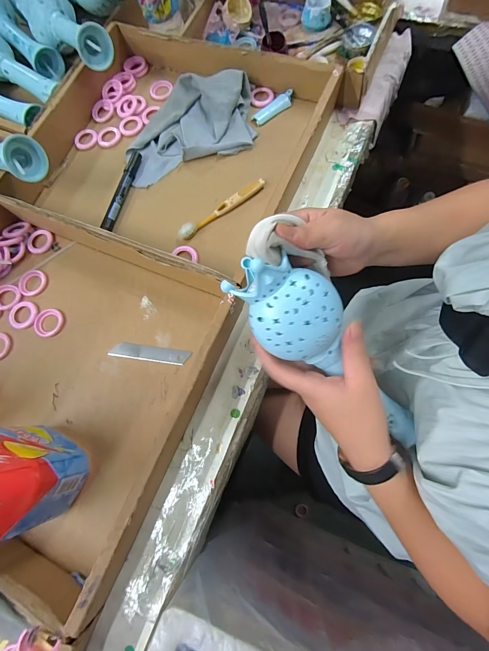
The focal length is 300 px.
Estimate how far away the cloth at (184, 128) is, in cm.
43.4
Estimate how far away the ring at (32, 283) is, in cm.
41.1
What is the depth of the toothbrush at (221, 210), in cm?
41.4
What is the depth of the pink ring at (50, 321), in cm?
39.2
